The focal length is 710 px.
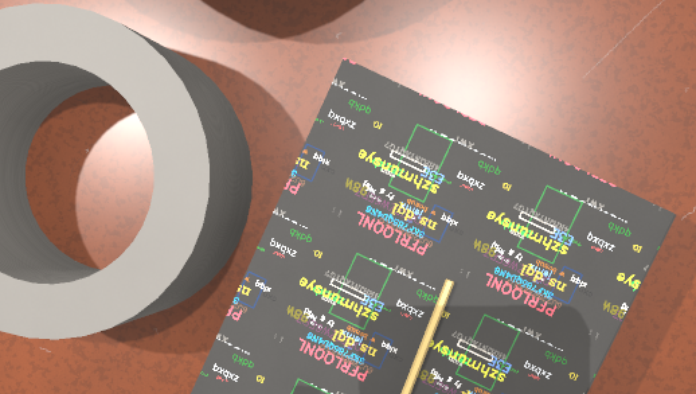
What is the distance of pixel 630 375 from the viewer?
0.877 ft

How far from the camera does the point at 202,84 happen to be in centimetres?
27.4

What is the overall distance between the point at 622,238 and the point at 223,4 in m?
0.18

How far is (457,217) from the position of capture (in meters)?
0.25

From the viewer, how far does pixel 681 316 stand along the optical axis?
0.867 feet

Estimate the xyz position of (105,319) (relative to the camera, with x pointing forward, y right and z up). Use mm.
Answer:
(252, -83, -42)

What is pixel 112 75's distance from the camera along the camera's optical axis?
0.25 m

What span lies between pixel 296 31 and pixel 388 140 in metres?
0.07

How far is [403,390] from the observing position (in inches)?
9.72

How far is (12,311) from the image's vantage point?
0.845 feet

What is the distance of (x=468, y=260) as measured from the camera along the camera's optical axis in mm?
246

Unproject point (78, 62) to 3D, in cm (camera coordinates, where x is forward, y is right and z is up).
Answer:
(25.4, -9.0, 4.5)
